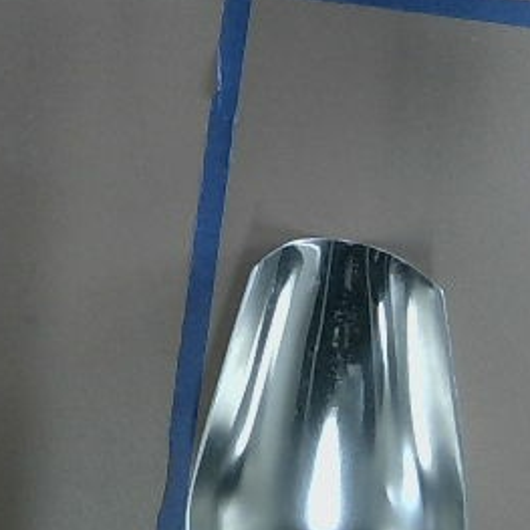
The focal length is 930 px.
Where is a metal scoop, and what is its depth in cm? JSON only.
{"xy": [329, 490], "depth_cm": 34.0}
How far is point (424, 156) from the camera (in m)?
0.356
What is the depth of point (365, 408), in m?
0.341
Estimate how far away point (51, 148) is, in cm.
35.0
